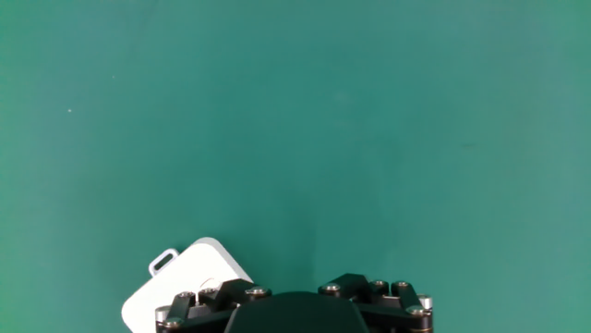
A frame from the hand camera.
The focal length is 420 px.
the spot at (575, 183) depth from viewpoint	0.303 m
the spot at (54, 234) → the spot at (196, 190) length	0.101 m
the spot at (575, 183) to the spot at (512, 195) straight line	0.048 m
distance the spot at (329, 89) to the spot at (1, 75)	0.225 m
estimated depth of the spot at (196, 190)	0.290 m
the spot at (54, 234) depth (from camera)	0.286 m
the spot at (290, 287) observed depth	0.294 m
